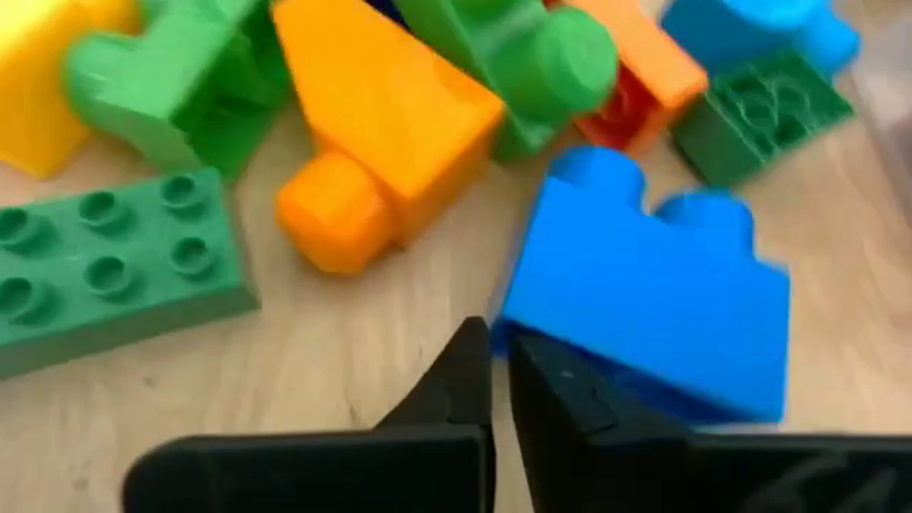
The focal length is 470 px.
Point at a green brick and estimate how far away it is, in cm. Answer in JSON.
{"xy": [124, 264], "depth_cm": 9.6}
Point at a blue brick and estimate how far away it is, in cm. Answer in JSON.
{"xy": [650, 289], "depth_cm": 10.4}
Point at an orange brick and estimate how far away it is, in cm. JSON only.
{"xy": [403, 116], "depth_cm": 10.7}
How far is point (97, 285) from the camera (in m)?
0.096
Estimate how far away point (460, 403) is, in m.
0.066
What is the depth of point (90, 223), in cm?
9.6
